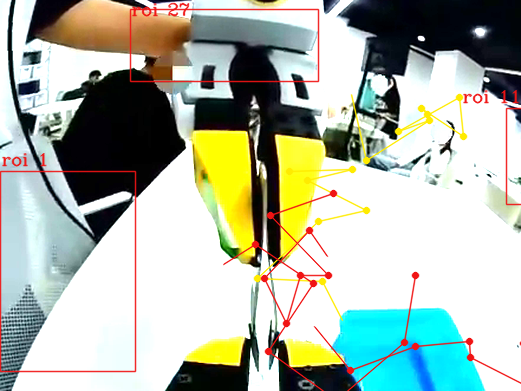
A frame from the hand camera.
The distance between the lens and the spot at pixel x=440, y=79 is 3077 millimetres.
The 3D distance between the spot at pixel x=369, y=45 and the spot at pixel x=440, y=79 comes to 2671 millimetres.
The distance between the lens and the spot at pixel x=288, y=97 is 113 millimetres.
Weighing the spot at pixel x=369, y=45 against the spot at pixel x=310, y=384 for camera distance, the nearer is the spot at pixel x=310, y=384.
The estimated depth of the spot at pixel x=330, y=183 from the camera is 562 millimetres.
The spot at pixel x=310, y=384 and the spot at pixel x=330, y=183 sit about 526 millimetres from each other.
